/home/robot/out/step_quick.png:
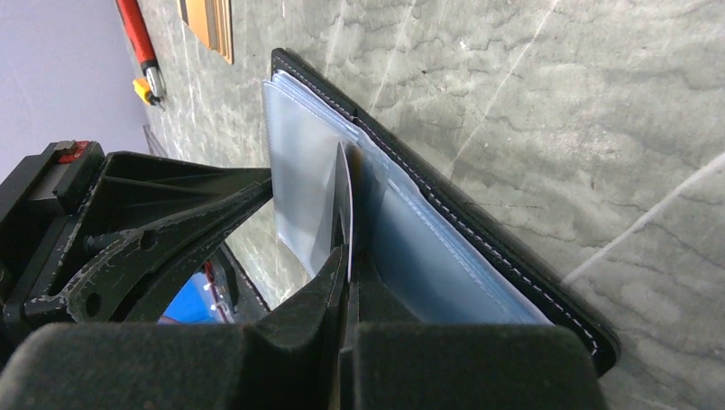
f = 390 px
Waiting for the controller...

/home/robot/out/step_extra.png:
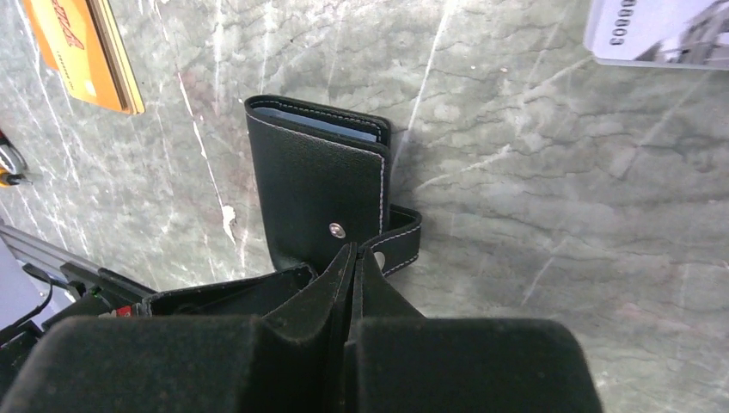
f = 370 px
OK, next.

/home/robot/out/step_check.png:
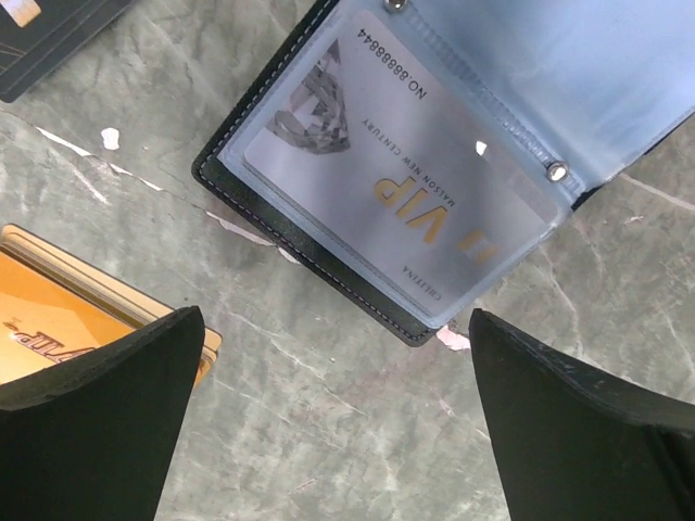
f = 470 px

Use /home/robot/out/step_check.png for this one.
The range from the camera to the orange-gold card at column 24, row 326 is 6.8 inches.
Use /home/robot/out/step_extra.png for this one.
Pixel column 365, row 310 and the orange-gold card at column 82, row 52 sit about 9.9 inches from each other.
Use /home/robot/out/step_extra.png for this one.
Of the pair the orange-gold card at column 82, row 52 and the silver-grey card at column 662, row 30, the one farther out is the orange-gold card.
